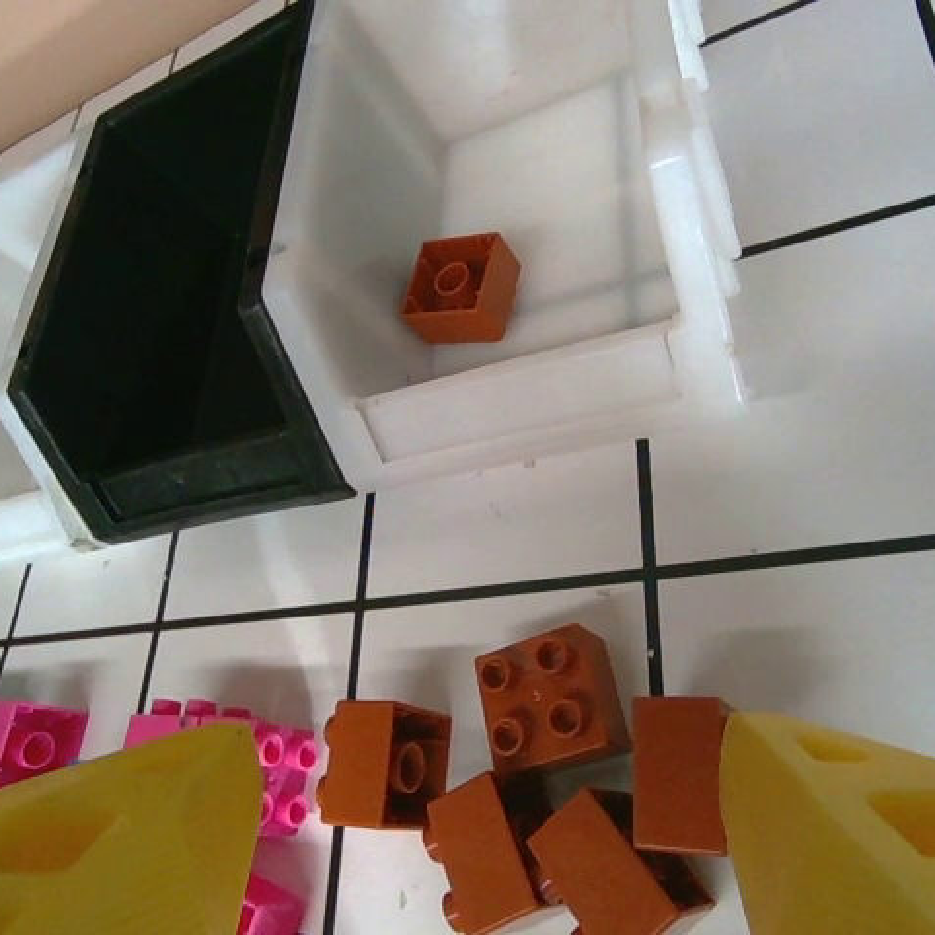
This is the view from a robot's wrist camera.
the white container at pixel [540, 121] relative offset (hand frame)	right 0.025 m, up 0.062 m, forward 0.267 m
Euclidean distance to the pink brick at pixel [26, 741] from fingertips	0.262 m
the black container at pixel [168, 417] sideways correction	left 0.128 m
jaw tips to the black container at pixel [168, 417] forward along the tool axis	0.228 m
